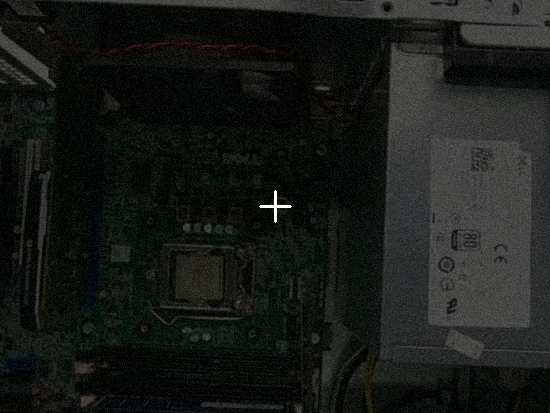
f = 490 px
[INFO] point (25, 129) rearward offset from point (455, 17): 150 millimeters.
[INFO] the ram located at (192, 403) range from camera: 316 millimeters.
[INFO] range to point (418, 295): 201 millimeters.
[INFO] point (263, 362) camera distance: 331 millimeters.
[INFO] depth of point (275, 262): 341 millimeters.
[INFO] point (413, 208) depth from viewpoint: 205 millimeters.
